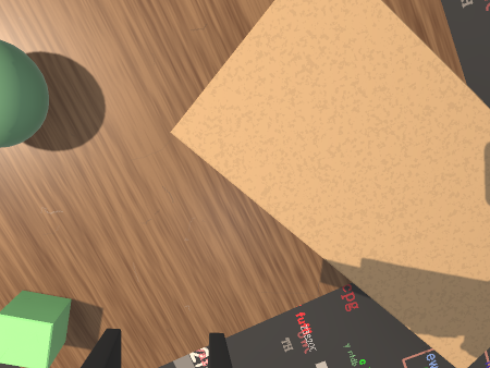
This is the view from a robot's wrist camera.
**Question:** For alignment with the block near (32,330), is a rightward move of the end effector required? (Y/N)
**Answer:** N

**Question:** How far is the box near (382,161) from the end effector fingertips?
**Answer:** Approximately 16.9 cm

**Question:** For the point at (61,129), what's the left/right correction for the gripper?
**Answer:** Left 7.8 cm

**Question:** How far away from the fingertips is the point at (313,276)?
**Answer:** Approximately 16.7 cm

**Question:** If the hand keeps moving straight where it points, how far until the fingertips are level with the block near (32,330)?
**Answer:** Approximately 10.3 cm

